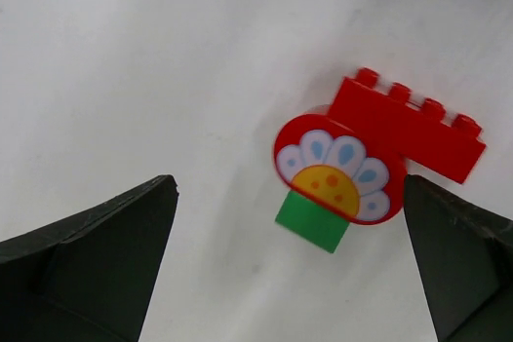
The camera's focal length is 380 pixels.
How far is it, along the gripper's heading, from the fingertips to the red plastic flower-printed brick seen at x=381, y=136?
20 mm
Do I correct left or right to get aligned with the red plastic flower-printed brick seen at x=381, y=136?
Right
